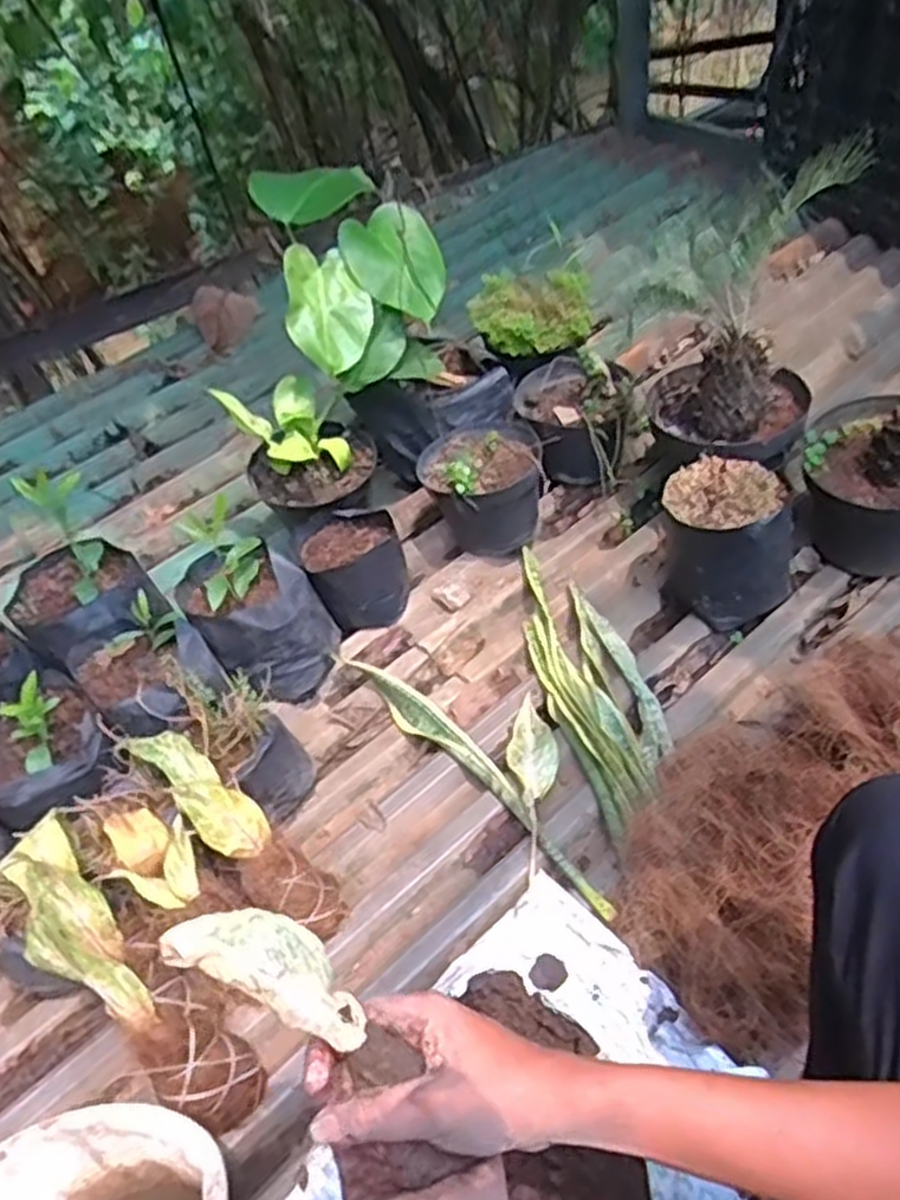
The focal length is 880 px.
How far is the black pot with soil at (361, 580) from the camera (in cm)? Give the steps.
Edges: (354, 515), (354, 633)
Physical span ≈ 16.3 cm
Apparent span = 633 − 515 = 118 px
Depth = focal length × physical span / apparent span = 880 × 16.3 / 118 = 121.6 cm
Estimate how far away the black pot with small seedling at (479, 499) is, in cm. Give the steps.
Edges: (481, 425), (481, 557)
Physical span ≈ 19.1 cm
Apparent span = 557 − 425 = 132 px
Depth = focal length × physical span / apparent span = 880 × 19.1 / 132 = 127.3 cm
